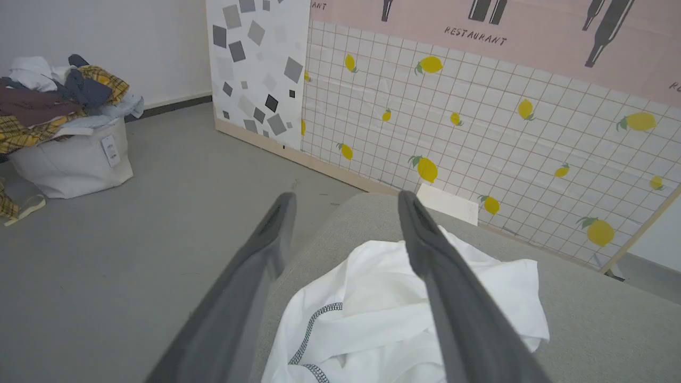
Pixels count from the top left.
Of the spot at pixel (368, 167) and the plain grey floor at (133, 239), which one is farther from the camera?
The spot at pixel (368, 167), by depth.
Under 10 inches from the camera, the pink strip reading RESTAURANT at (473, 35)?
No
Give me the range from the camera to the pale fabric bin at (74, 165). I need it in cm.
That's 83.2 centimeters.
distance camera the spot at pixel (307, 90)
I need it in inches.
Its depth is about 42.0 inches.
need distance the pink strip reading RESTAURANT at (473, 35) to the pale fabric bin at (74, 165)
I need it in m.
I get 1.333 meters.
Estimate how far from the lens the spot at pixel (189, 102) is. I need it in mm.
The spot at pixel (189, 102) sits about 1651 millimeters away.
